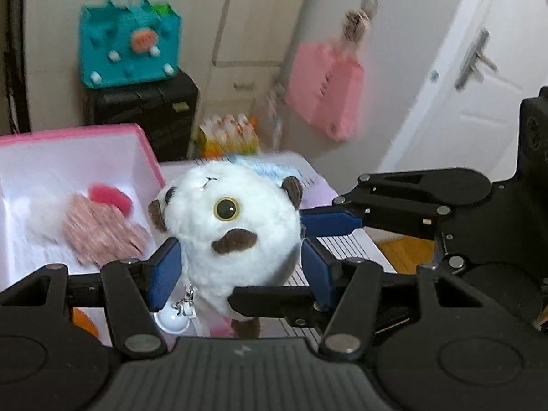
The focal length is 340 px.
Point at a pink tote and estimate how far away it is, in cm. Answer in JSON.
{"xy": [327, 76], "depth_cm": 113.7}
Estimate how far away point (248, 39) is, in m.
1.275
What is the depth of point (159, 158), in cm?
114.0
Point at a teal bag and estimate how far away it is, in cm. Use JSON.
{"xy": [129, 45], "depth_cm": 87.7}
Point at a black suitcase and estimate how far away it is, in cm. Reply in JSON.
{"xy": [164, 106], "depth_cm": 101.8}
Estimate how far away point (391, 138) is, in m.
0.994
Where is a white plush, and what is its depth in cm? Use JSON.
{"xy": [268, 214], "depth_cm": 14.5}
